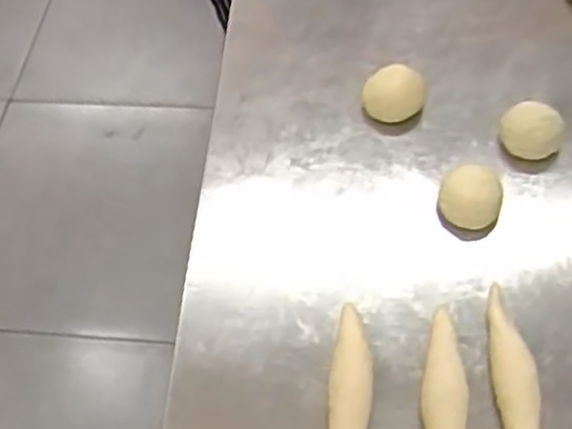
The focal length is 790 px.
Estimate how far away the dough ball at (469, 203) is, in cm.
60.6
